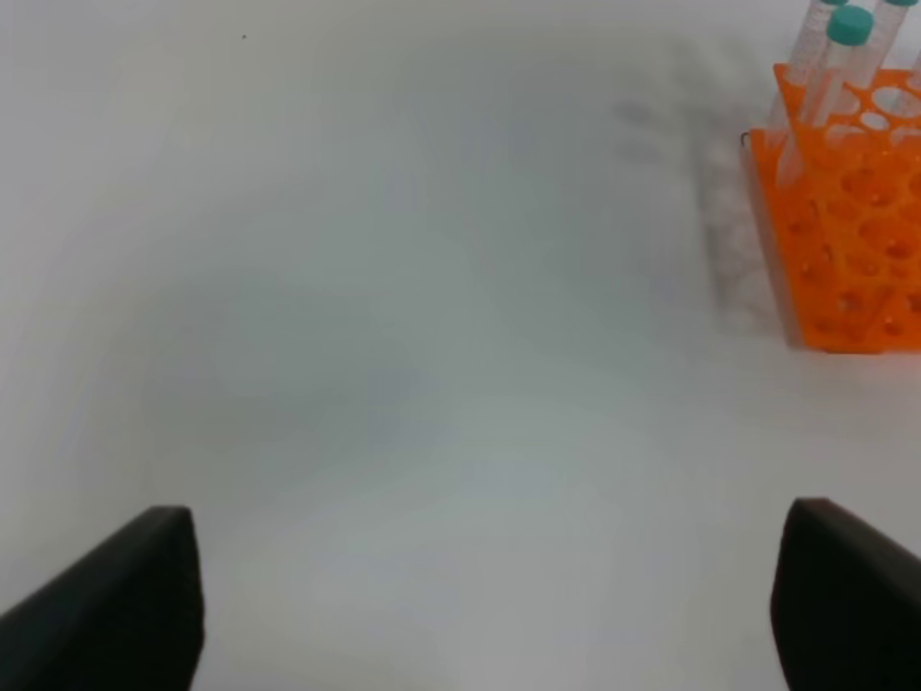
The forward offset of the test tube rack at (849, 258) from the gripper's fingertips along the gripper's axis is 34 cm.
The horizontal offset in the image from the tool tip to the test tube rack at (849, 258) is 20 cm to the right.
